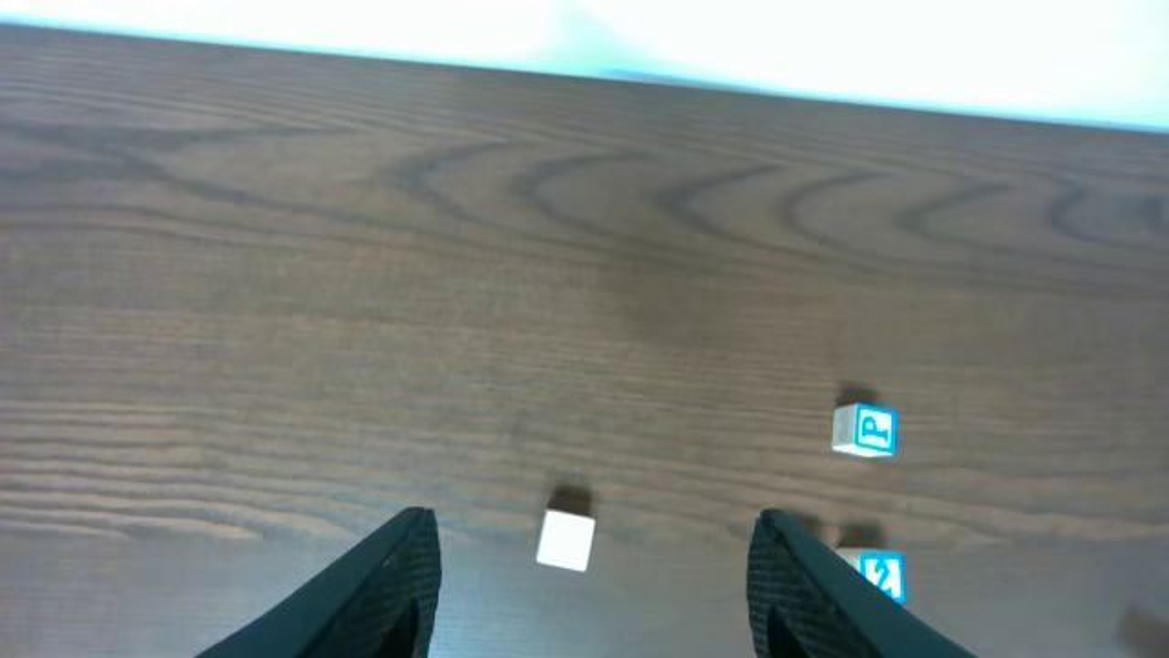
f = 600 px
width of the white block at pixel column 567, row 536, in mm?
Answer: 31 millimetres wide.
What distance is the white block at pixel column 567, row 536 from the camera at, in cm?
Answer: Approximately 36 centimetres.
